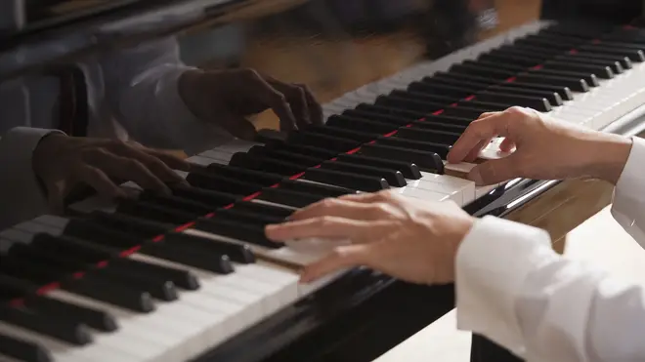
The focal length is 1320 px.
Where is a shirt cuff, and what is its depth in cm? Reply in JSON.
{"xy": [496, 277], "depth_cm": 110.1}
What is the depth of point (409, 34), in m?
1.464
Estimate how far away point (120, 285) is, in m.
1.097
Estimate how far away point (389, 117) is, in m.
1.452
